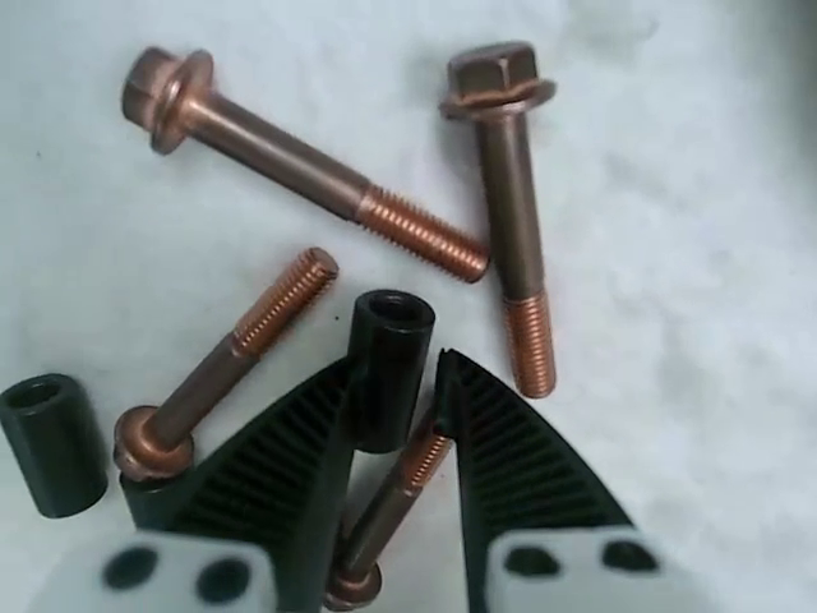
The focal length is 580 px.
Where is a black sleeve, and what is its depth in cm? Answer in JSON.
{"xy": [387, 382], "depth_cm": 12.3}
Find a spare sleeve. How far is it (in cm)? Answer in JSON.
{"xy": [51, 439], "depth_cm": 15.1}
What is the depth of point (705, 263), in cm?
12.6
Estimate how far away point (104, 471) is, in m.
0.17
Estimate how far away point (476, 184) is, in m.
0.13
